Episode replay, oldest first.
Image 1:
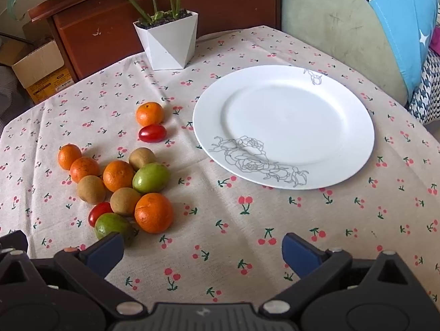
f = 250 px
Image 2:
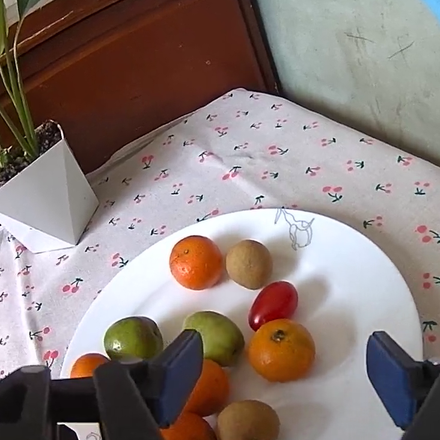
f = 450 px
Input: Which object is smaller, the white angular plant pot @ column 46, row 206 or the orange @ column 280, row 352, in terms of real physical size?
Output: the orange
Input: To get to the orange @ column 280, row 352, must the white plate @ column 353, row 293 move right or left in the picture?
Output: left
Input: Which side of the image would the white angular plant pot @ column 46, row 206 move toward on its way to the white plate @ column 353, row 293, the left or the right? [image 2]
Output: right
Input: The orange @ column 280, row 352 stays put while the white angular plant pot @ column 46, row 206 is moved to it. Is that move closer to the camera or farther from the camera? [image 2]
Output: closer
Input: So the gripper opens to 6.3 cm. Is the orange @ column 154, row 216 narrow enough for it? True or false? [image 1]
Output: true
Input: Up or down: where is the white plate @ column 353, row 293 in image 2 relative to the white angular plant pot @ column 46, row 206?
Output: down
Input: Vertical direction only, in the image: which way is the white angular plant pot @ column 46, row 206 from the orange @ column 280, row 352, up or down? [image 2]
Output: up
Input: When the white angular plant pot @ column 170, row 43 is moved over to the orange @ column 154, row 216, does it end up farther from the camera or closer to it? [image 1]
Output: closer
